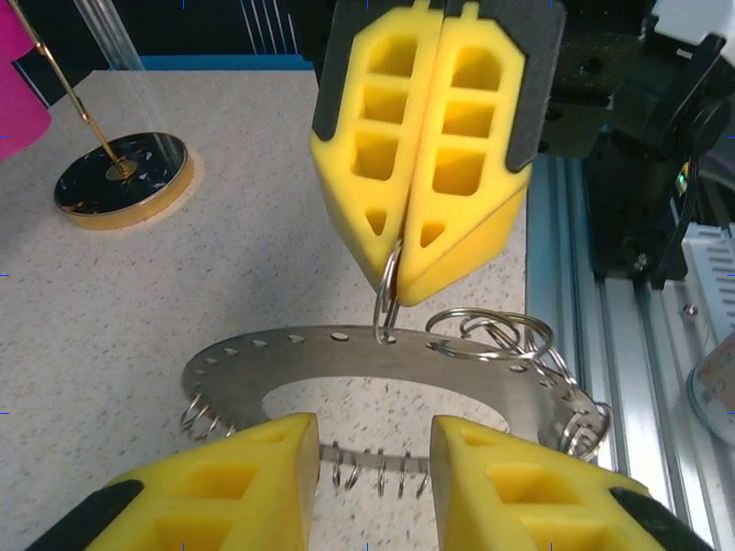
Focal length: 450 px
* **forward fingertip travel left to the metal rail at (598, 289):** 261 mm
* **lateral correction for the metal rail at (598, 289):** Right
